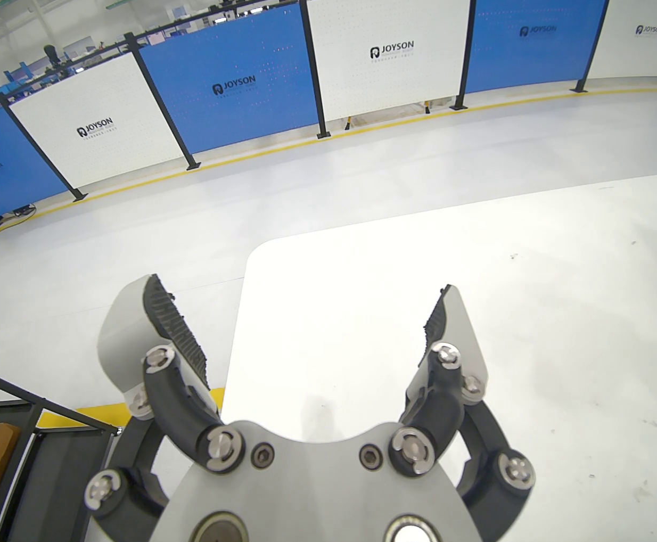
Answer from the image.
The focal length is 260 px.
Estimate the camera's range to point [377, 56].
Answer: 2.28 m
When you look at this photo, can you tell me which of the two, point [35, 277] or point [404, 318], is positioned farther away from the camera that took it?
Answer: Point [35, 277]
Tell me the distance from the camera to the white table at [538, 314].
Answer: 0.29 m
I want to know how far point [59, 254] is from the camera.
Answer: 1.88 m
